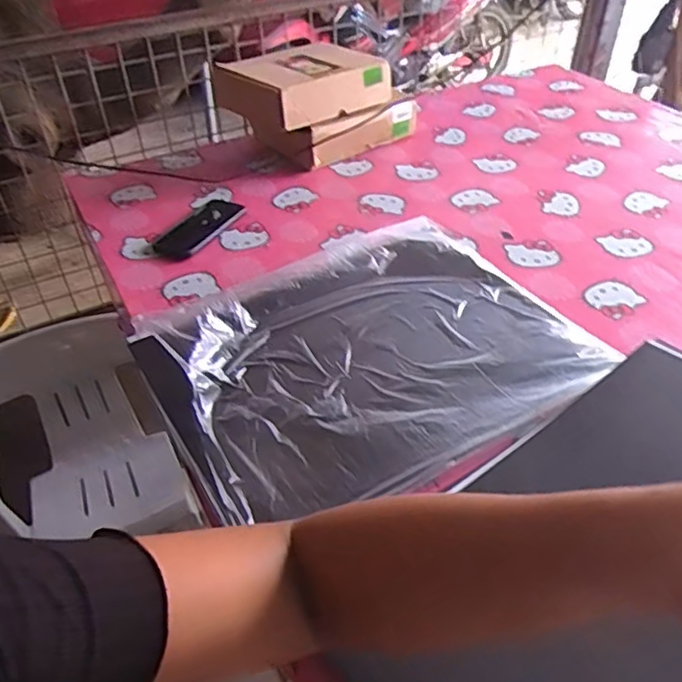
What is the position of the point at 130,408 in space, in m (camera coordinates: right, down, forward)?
(-0.486, 0.156, 1.436)

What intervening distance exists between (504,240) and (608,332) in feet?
0.765

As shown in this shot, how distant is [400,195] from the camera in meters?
1.116

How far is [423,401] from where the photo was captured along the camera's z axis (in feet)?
2.413

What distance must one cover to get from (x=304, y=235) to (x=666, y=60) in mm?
1452

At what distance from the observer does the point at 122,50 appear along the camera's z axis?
1.157m

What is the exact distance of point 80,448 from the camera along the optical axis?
144.3cm

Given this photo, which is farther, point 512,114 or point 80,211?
point 512,114

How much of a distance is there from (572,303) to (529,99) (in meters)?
0.763

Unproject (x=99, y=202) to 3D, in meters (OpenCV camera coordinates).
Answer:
(-0.440, -0.253, 1.129)

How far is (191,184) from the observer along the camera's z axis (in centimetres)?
112.6

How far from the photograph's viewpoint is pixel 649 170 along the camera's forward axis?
1.159 m

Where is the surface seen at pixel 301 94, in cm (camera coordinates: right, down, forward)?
(-6.9, -43.5, 109.4)

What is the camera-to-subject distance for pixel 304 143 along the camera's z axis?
44.71 inches

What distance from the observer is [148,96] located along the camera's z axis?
1231mm

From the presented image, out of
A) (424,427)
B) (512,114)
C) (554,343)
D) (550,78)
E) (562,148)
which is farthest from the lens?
(550,78)

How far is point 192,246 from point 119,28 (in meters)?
0.470

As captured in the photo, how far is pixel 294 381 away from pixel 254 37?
0.867 metres

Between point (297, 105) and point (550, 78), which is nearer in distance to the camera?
point (297, 105)

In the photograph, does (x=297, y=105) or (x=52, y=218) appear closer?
(x=297, y=105)

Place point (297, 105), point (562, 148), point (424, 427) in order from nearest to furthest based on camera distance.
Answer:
point (424, 427) → point (297, 105) → point (562, 148)

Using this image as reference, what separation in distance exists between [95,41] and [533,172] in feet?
2.742

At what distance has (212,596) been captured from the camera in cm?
29.1
